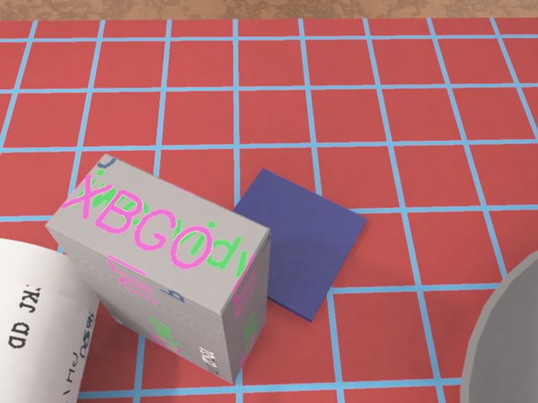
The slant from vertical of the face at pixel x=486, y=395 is 43°.
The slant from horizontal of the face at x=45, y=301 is 47°.
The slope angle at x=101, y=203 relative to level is 0°.
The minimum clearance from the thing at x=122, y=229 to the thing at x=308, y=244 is 1.1 cm.
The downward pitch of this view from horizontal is 59°.
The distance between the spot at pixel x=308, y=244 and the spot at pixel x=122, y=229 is 11.9 cm.
